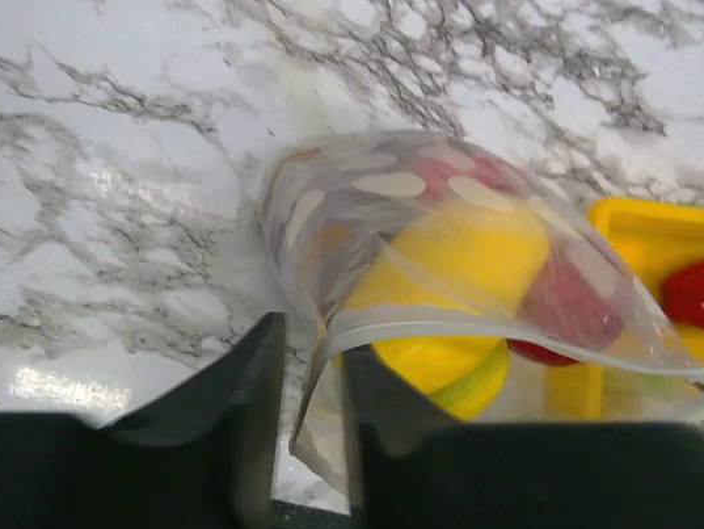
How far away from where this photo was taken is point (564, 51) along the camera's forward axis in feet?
1.422

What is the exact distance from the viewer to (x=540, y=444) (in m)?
0.034

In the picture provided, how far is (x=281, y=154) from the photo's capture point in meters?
0.355

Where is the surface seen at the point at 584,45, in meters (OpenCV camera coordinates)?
(0.196, -0.185, 0.440)

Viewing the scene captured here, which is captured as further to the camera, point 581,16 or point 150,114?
point 581,16

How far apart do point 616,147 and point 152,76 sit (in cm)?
37.8

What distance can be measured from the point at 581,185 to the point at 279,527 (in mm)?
415

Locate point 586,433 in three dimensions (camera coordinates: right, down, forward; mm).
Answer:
(15, 11, 33)

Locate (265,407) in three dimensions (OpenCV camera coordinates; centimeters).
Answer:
(-1.4, 2.3, 8.2)

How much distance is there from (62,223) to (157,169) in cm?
6.7

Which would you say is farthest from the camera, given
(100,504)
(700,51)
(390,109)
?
(700,51)

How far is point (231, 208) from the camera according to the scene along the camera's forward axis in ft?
1.127

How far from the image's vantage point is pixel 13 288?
30.1cm

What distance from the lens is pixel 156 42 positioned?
33.0cm

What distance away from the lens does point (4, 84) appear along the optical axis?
0.988 ft

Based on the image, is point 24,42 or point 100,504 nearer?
point 100,504

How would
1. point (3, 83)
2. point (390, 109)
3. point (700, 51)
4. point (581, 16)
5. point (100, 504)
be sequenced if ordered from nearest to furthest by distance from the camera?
point (100, 504) < point (3, 83) < point (390, 109) < point (581, 16) < point (700, 51)

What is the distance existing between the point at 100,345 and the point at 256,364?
0.256 m

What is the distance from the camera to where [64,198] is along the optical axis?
1.020ft

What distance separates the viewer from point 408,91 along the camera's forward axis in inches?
15.23

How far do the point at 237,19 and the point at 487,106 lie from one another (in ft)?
0.652

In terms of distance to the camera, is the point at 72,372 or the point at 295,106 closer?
the point at 72,372
